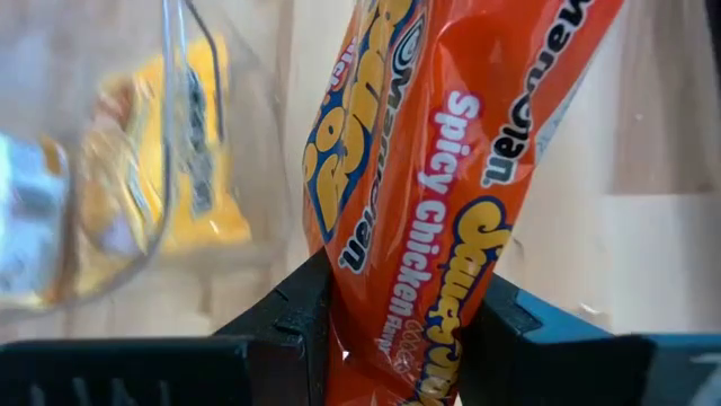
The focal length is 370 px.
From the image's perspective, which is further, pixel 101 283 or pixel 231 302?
pixel 101 283

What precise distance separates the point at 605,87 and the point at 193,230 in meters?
0.236

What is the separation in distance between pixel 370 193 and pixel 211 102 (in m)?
0.184

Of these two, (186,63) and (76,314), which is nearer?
(186,63)

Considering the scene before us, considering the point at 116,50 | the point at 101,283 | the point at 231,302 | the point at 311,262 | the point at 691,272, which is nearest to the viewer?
the point at 311,262

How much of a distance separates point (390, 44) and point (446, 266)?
0.138 feet

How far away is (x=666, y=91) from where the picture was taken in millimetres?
179

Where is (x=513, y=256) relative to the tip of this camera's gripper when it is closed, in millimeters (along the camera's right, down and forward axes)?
(69, 10, 78)

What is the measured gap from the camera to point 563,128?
191 millimetres

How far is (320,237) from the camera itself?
0.311 feet

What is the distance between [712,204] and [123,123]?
0.326 metres

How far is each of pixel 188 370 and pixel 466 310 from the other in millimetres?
51

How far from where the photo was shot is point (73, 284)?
0.273m

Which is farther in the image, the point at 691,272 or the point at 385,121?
the point at 691,272

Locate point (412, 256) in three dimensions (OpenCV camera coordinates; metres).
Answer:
(0.010, 0.010, 0.065)

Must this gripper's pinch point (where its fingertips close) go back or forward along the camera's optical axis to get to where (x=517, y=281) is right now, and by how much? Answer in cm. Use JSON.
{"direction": "forward", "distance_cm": 7.5}

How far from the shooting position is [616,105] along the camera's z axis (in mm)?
185

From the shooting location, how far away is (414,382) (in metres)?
0.077

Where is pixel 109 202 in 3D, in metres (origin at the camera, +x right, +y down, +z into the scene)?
(-0.156, 0.001, 0.228)

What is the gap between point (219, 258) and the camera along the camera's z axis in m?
0.239

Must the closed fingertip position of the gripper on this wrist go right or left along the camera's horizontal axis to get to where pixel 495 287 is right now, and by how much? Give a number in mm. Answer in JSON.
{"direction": "right", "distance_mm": 18}

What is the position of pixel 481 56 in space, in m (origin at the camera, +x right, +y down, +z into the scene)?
(0.018, -0.021, 0.053)

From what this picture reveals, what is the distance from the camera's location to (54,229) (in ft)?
0.950

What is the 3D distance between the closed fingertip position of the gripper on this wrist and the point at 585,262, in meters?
0.121

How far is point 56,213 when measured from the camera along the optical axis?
29.2 centimetres

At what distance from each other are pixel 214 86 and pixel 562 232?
0.701ft

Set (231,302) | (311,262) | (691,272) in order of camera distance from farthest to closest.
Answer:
(231,302) > (691,272) > (311,262)
